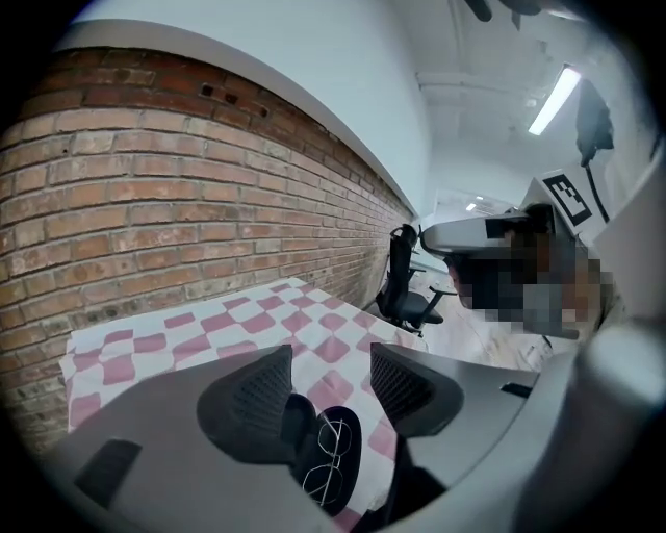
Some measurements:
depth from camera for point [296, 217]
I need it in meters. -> approx. 0.624 meters
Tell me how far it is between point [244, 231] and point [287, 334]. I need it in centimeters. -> approx. 35.1 centimeters
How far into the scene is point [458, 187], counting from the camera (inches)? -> approx. 82.4 inches
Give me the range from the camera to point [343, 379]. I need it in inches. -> approx. 10.9 inches
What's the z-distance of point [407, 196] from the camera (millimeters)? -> approx. 1449 millimeters
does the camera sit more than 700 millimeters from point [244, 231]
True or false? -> false
